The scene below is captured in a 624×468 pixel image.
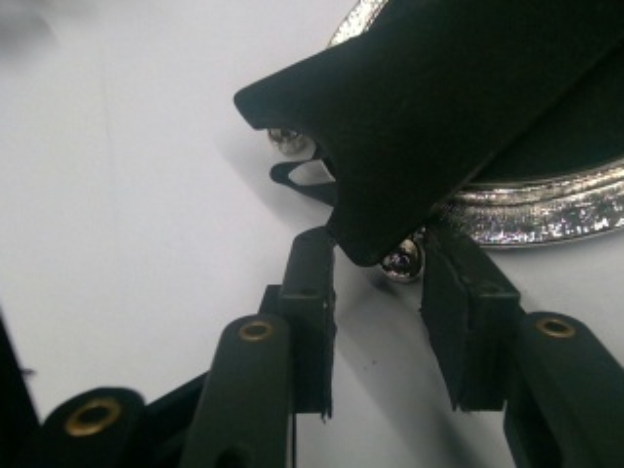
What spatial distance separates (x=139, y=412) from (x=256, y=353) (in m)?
0.017

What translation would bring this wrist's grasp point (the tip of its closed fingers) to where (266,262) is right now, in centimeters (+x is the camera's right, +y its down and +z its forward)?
(-3.0, 0.0, 1.3)

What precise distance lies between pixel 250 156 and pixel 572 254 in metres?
0.100

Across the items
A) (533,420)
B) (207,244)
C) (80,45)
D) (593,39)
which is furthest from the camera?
(80,45)

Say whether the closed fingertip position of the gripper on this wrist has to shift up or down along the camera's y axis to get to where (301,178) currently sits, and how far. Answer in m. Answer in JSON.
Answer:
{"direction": "up", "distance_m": 0.025}

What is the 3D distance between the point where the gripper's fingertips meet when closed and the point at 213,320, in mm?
48

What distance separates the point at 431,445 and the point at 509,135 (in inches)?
3.02

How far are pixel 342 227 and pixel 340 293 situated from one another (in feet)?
0.096

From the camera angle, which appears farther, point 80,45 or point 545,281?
point 80,45

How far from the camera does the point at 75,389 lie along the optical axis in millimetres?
122

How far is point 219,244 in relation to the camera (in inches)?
5.14

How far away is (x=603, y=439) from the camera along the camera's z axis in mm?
43

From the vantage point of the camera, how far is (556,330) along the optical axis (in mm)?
64

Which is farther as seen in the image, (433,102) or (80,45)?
(80,45)

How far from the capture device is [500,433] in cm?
9.2

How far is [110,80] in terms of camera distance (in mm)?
174

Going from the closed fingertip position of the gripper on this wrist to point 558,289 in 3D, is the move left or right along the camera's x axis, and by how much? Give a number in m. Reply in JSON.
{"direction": "right", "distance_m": 0.045}

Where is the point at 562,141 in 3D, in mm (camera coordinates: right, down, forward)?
(57, -21, 93)

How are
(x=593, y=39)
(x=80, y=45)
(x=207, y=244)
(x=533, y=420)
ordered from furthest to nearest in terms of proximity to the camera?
1. (x=80, y=45)
2. (x=207, y=244)
3. (x=593, y=39)
4. (x=533, y=420)

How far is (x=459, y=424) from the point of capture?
0.312 feet

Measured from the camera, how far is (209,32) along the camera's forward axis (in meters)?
0.173

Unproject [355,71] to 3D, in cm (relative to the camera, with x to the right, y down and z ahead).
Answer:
(1.1, -3.9, 10.2)

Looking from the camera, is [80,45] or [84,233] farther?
[80,45]

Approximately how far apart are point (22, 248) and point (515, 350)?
0.155 metres

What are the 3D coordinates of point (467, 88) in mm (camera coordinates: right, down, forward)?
(40, -38, 107)

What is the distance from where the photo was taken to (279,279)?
121mm

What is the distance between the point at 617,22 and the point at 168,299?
0.135m
